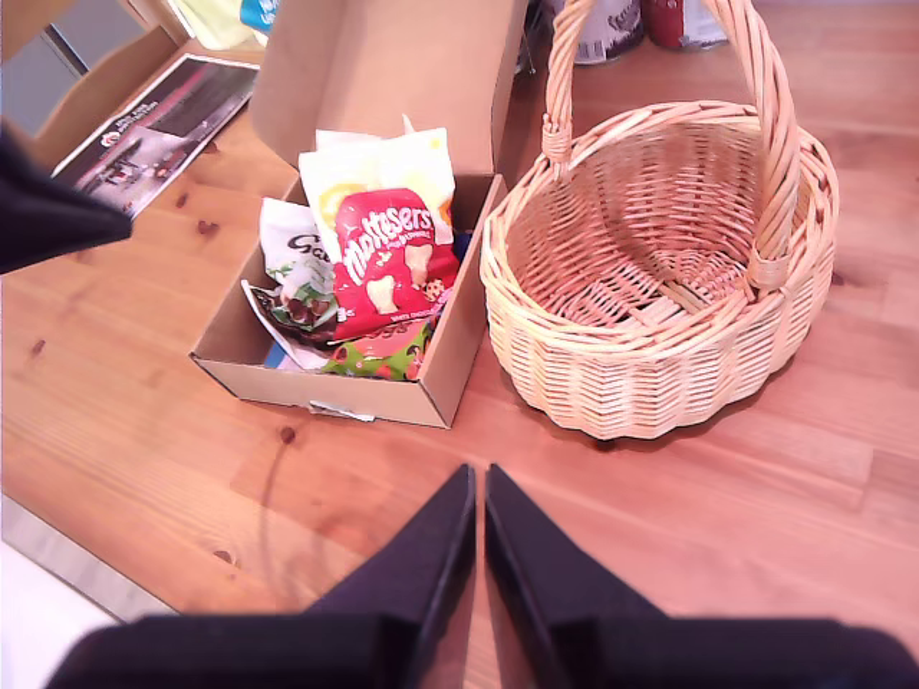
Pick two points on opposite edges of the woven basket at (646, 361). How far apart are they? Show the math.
True span ~ 19.6 cm
Opposite edges: (488, 220), (836, 220)
Span in the image = 836 - 488 = 348 px
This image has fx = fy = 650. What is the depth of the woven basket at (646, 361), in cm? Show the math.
Depth = focal length * true span / span in the image = 650 * 19.6 / 348 = 36.6 cm
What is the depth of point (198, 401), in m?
0.565
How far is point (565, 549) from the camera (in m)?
0.095
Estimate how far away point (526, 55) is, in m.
0.691
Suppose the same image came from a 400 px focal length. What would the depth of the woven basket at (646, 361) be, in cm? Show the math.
Depth = focal length * true span / span in the image = 400 * 19.6 / 348 = 22.5 cm
